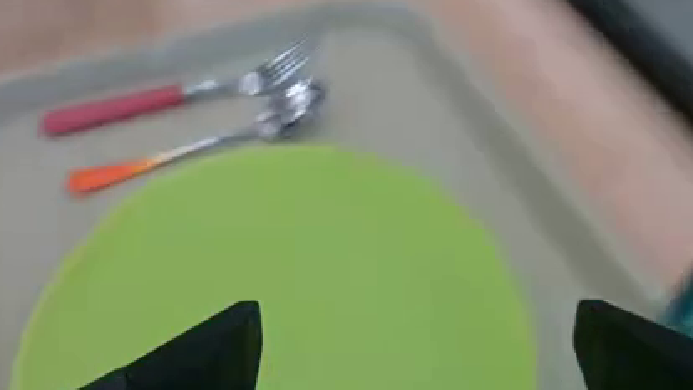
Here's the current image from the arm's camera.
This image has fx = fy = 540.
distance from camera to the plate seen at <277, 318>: 27.7 cm
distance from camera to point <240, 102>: 38.0 cm
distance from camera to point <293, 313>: 27.9 cm
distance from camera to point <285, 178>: 31.7 cm
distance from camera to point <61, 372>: 25.1 cm
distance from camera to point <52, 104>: 38.0 cm
